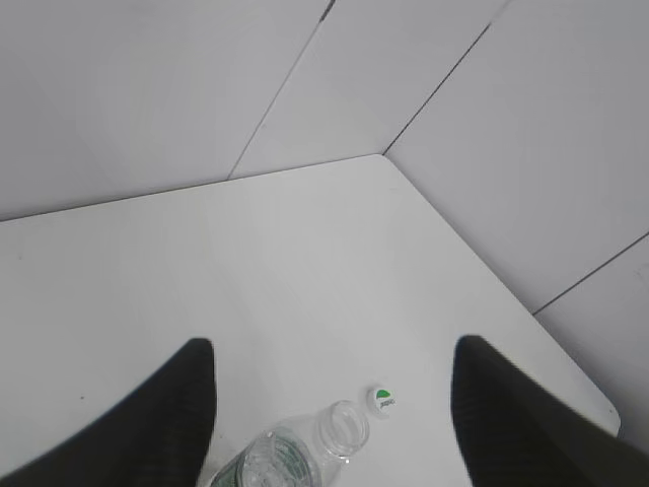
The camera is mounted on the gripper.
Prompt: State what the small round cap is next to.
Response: The clear bottle

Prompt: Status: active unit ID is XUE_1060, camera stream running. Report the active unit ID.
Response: The active unit ID is XUE_1060.

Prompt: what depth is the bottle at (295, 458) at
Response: roughly 30cm

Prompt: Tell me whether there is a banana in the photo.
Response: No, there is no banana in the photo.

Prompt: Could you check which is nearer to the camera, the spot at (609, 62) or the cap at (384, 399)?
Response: the cap at (384, 399)

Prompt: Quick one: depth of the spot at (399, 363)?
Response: roughly 60cm

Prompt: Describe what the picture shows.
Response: A clear plastic bottle and a small white cap with a green mark are on a plain white surface, with pale panels behind it and two dark gripper fingers at the bottom of the view.

